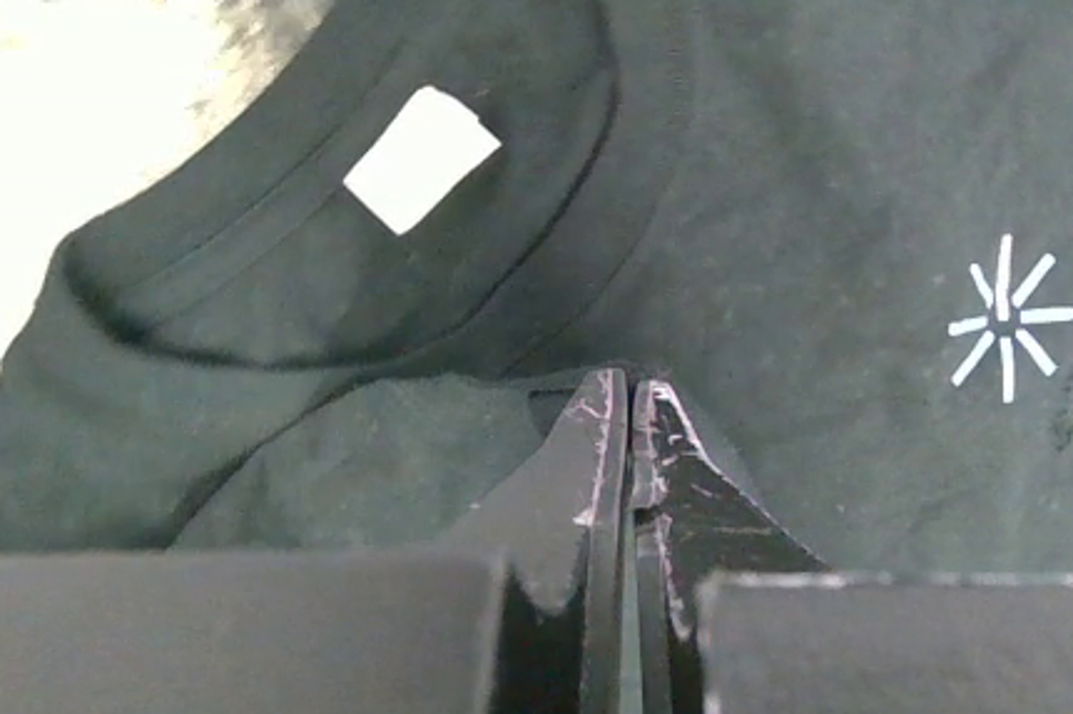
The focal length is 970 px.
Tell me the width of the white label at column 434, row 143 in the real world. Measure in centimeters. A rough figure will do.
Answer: 2
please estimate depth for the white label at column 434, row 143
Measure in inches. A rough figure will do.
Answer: 10
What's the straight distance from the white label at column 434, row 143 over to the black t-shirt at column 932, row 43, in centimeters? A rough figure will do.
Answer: 15
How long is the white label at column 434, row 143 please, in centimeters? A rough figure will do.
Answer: 4
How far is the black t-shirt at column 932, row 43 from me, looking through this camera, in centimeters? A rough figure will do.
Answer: 29
